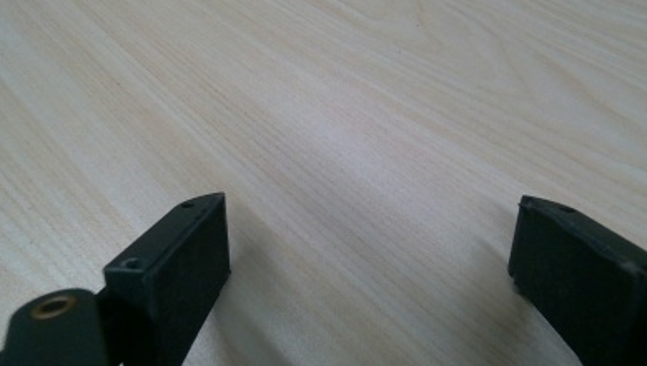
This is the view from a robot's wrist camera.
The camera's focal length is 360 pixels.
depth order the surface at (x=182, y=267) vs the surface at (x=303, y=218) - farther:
the surface at (x=303, y=218)
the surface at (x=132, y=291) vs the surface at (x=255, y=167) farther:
the surface at (x=255, y=167)
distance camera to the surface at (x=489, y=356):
8.8 centimetres
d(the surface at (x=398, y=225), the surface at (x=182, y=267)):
6.3 centimetres
